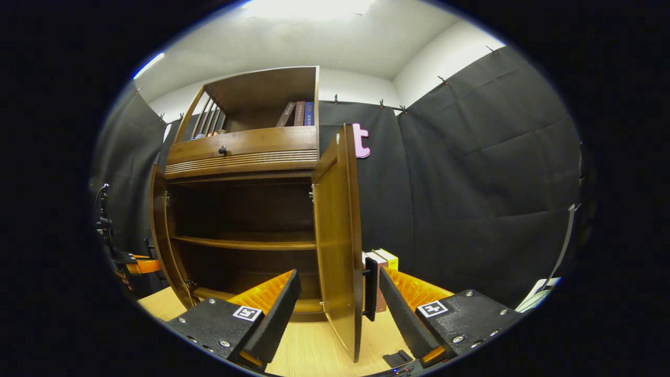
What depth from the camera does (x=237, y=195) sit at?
81.7 centimetres

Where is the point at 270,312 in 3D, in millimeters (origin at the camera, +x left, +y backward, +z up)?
(40, -71, -83)

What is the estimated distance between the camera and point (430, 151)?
102.8 cm

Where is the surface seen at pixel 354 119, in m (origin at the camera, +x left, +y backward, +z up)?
(-0.146, -1.215, 0.655)

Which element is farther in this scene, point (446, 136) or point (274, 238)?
point (446, 136)

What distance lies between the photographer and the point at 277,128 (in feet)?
1.58

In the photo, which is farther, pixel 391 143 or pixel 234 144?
pixel 391 143

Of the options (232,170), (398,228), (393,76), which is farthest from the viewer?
(393,76)

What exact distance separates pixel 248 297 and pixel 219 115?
113.9cm

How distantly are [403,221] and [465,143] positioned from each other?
745 millimetres

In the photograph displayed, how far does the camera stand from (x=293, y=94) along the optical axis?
2.527ft

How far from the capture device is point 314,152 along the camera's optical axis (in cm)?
48.7

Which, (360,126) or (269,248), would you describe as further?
(360,126)

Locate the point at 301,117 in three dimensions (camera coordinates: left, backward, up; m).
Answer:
(0.174, -0.744, 0.420)

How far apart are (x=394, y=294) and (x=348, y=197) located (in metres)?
0.12

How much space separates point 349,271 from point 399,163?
117.3 centimetres

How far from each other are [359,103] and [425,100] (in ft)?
1.90

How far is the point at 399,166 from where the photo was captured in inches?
47.05

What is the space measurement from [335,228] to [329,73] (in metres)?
2.85

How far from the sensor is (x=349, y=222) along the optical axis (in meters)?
0.18

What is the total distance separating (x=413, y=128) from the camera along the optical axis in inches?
46.47

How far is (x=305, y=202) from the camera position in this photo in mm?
877

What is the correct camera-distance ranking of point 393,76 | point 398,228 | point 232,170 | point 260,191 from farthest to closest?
point 393,76 → point 398,228 → point 260,191 → point 232,170
